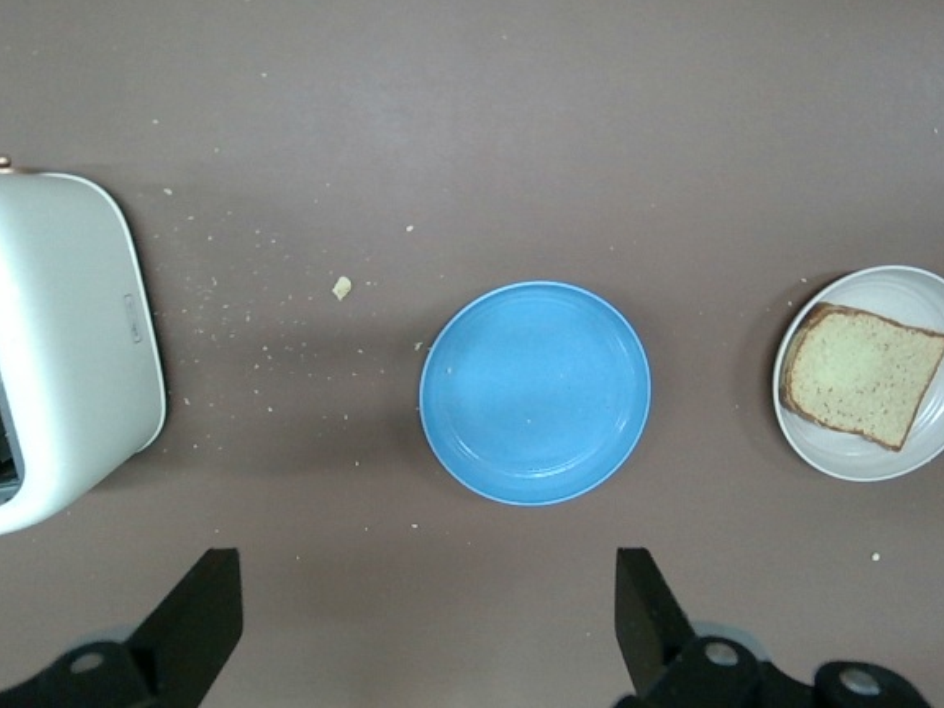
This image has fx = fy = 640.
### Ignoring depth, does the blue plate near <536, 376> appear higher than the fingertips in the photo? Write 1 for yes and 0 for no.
1.

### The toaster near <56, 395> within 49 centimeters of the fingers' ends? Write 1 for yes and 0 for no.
1

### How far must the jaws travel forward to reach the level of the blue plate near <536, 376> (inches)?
15.4 inches.

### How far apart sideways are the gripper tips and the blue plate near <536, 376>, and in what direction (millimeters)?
Right: 67 millimeters.

